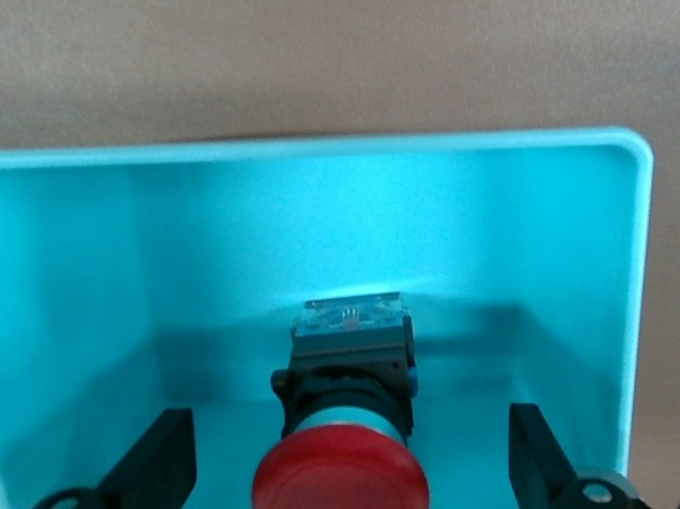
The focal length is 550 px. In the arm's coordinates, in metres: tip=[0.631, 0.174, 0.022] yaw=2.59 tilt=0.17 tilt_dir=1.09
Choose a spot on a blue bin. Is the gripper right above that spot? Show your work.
Blue bin: pixel (125, 283)
Spot straight below the gripper: (358, 362)
Error right in the image ≈ -0.074 m
Error up in the image ≈ 0.035 m
Image right, in the arm's axes = (cos(yaw), sin(yaw)) = (cos(2.59), sin(2.59)) = (-0.852, 0.524)
Image up, in the arm's axes = (-sin(yaw), cos(yaw)) = (-0.524, -0.852)
Move = error right * image right + error up * image up = -0.074 * (-0.852, 0.524) + 0.035 * (-0.524, -0.852) = (0.045, -0.069) m
Goal = tip + move = (0.631, 0.174) + (0.045, -0.069) = (0.676, 0.105) m
Length of the move = sqrt(0.045^2 + (-0.069)^2) = 0.082 m
Lined up (within 0.02 m)? 0.082 >= 0.02, so no
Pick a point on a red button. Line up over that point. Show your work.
Red button: pixel (337, 484)
Spot straight below the gripper: (358, 362)
Error right in the image ≈ -0.001 m
Error up in the image ≈ 0.017 m, after correcting for the viewing angle (in raw pixels, the point is below the landing spot)
Image right, in the arm's axes = (cos(yaw), sin(yaw)) = (cos(2.59), sin(2.59)) = (-0.852, 0.524)
Image up, in the arm's axes = (-sin(yaw), cos(yaw)) = (-0.524, -0.852)
Move = error right * image right + error up * image up = -0.001 * (-0.852, 0.524) + 0.017 * (-0.524, -0.852) = (-0.008, -0.015) m
Goal = tip + move = (0.631, 0.174) + (-0.008, -0.015) = (0.623, 0.159) m
Length of the move = sqrt((-0.008)^2 + (-0.015)^2) = 0.017 m
Already lined up (within 0.02 m)? 0.017 < 0.02, so yes
